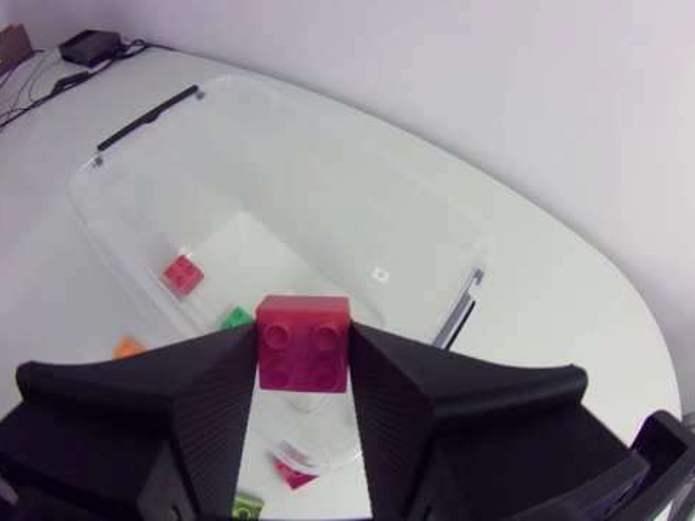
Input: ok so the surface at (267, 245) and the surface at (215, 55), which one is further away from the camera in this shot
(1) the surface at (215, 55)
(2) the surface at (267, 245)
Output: (1) the surface at (215, 55)
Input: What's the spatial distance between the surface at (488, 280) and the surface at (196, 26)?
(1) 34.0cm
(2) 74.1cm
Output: (2) 74.1cm
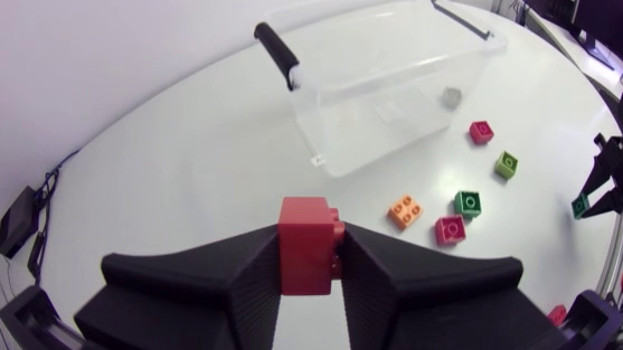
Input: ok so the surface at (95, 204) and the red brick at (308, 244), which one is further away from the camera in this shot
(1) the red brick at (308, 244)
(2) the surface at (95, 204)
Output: (2) the surface at (95, 204)
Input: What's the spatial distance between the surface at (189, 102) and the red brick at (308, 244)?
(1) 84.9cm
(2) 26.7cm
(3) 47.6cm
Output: (3) 47.6cm
